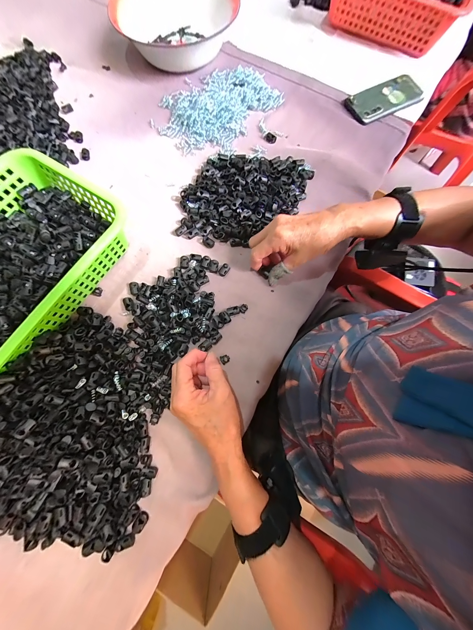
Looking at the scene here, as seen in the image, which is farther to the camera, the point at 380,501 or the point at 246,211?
the point at 246,211

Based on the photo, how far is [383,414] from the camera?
0.21m

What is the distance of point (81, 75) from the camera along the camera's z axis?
47.4 cm

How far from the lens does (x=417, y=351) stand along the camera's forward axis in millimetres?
213

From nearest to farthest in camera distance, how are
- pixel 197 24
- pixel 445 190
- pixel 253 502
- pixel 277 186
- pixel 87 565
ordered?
pixel 253 502
pixel 87 565
pixel 445 190
pixel 277 186
pixel 197 24

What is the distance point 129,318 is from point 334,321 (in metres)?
0.34

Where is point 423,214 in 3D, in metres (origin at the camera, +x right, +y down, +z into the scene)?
(0.250, -0.134, 0.285)

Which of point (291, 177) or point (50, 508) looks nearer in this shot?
point (50, 508)

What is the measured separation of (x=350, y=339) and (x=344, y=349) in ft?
0.07

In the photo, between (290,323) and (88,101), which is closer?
(290,323)

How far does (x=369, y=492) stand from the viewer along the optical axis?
18.8cm

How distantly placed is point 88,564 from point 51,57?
943 mm

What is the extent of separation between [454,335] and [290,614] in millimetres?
320

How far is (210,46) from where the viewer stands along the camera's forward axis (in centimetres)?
46.8

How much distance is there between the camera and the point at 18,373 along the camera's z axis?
26.3 centimetres

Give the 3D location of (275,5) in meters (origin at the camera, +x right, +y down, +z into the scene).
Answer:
(0.107, -0.858, 0.590)

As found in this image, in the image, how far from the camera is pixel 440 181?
1.28 metres

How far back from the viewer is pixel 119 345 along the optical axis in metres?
0.31

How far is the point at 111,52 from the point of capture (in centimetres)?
49.0

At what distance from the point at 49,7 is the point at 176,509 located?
1174 millimetres

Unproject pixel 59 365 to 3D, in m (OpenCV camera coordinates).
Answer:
(-0.236, 0.068, 0.283)

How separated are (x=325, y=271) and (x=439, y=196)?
166 mm

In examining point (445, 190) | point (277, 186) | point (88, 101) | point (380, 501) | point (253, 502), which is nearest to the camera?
point (380, 501)
